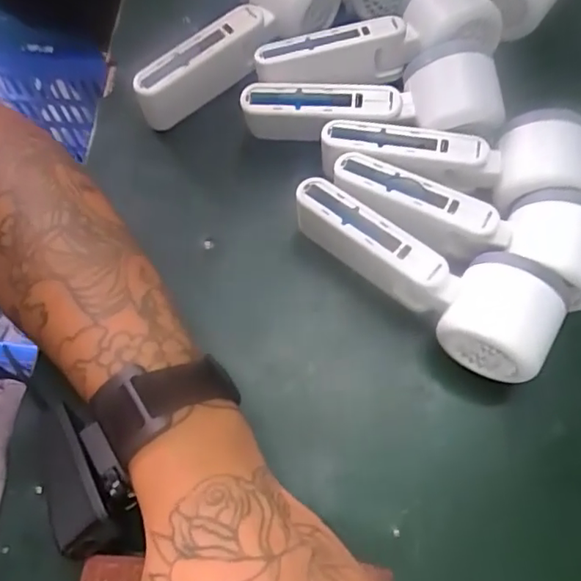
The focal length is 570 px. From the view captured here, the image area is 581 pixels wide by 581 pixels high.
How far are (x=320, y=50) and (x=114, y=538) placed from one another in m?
0.31

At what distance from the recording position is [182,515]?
229mm

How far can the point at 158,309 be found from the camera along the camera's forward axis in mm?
282

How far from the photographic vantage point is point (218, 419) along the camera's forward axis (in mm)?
258

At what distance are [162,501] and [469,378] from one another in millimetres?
190

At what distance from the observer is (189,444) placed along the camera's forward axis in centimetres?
24.3

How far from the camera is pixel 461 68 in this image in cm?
34.5

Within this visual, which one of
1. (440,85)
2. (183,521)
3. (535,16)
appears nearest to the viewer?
(183,521)

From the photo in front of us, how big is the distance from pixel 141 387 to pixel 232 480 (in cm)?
5.7

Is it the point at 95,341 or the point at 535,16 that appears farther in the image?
the point at 535,16

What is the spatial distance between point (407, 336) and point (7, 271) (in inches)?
8.80

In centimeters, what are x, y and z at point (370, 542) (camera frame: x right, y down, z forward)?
(4.3, 13.5, 30.6)

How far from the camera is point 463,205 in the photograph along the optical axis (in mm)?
334

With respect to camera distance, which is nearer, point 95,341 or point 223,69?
point 95,341

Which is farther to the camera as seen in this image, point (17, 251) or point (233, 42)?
point (233, 42)

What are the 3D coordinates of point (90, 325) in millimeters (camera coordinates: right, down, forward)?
(-95, 17, 271)

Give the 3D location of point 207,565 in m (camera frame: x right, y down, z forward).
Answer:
(-0.032, 0.105, 0.217)

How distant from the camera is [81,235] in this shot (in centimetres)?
29.1

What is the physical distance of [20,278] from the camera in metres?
0.29

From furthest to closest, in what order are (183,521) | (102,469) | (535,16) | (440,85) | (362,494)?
(535,16), (440,85), (362,494), (102,469), (183,521)

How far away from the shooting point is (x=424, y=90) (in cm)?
36.1

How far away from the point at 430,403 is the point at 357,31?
0.25 m

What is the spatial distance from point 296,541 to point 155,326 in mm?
116
